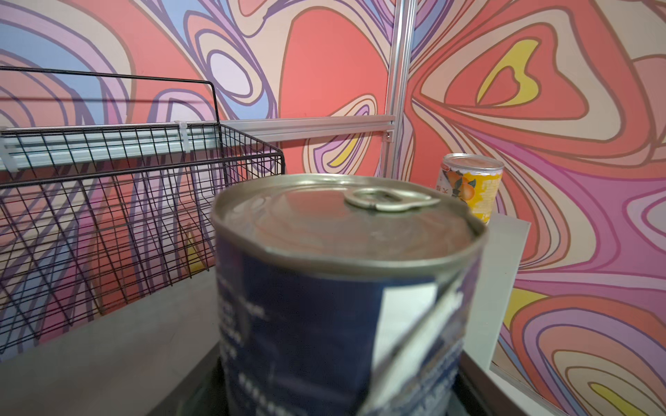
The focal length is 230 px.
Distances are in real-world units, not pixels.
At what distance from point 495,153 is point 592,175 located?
13.6cm

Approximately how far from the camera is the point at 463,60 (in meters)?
0.45

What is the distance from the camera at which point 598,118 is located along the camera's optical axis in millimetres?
341

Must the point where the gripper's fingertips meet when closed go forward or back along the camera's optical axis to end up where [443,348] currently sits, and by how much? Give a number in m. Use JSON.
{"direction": "back", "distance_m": 0.047}

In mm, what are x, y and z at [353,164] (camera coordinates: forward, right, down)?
(559, 45, -90)

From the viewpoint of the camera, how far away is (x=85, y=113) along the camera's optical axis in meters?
0.25

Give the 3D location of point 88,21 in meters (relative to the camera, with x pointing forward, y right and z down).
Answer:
(0.237, -0.252, -0.174)

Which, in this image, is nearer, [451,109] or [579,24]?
[579,24]

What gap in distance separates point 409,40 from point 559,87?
0.29 m

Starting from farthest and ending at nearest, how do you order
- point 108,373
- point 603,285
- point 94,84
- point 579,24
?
point 603,285 > point 579,24 > point 94,84 > point 108,373

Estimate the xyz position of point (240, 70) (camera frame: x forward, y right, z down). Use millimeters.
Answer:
(342, -140, -184)

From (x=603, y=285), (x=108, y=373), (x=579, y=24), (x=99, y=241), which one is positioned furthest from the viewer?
(x=603, y=285)

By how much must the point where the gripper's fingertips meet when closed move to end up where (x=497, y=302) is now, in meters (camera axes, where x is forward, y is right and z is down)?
(0.092, 0.130, 0.023)

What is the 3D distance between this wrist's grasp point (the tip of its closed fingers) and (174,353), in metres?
0.12

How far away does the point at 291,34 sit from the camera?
14.84 inches

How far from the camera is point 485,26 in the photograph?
41.5cm

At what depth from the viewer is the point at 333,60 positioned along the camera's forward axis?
0.44 metres

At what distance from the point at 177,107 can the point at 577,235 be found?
25.23 inches

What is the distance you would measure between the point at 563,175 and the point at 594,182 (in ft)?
0.12

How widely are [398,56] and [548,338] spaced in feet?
2.06

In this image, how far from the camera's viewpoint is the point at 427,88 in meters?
0.52

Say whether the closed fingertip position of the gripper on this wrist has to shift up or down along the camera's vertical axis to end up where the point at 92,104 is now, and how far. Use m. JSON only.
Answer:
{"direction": "up", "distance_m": 0.153}

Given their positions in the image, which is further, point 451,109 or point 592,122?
point 451,109

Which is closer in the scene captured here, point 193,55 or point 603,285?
point 193,55

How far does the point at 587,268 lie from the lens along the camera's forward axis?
390mm

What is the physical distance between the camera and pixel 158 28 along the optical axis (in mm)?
273

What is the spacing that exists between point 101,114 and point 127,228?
132mm
